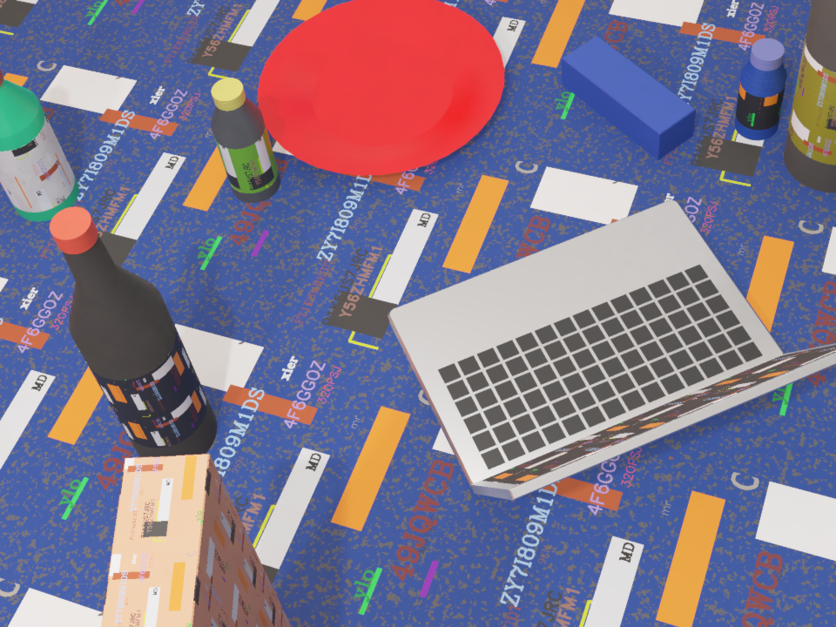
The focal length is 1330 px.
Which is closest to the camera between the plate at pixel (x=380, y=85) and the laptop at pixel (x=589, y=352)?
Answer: Closer: the laptop
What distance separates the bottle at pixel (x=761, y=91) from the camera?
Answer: 1.26 m from the camera.
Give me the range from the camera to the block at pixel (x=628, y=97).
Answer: The camera is 1.32 m from the block at pixel (x=628, y=97).
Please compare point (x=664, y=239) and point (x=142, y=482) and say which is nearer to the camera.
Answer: point (x=142, y=482)
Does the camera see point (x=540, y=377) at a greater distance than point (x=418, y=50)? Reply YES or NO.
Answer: NO
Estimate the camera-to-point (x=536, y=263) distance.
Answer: I'd say 1.25 m.
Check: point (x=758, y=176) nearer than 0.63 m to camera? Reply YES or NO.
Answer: NO
